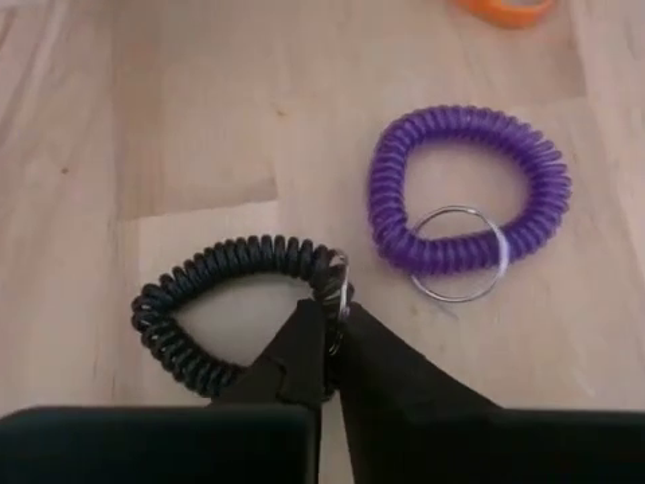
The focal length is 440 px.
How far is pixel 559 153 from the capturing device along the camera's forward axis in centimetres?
12.3

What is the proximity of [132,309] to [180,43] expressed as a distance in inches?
3.24

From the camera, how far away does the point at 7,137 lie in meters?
0.12

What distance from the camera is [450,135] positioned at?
123 millimetres

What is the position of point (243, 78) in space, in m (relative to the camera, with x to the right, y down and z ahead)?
(-0.024, -0.049, 0.130)

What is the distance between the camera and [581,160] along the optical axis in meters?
0.13

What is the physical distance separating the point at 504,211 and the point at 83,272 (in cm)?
11.7

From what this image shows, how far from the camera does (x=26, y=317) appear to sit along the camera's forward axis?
0.370 feet

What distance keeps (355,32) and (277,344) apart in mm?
101

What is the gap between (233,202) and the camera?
12.1 cm

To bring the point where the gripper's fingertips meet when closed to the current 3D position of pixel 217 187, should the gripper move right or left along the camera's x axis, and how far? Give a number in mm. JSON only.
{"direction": "left", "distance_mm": 33}

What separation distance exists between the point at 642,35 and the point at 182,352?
0.16m

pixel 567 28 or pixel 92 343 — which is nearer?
pixel 92 343

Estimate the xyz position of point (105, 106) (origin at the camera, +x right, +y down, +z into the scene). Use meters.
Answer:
(-0.066, -0.041, 0.127)

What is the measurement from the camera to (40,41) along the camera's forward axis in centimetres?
13.2

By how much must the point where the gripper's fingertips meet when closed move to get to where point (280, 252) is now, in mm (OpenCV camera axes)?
(-14, -17, 1)

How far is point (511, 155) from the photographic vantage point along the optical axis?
123mm

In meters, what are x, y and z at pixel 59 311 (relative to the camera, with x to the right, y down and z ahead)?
(-0.072, 0.019, 0.113)

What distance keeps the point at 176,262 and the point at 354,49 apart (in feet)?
0.27

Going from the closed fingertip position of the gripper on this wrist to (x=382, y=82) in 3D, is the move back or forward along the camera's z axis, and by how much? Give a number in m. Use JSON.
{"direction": "forward", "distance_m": 0.021}

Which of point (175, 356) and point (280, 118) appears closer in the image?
point (175, 356)

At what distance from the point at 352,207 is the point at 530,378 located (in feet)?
0.21

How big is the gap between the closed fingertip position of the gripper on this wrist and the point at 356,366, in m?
0.03

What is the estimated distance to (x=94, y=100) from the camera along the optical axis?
0.419ft
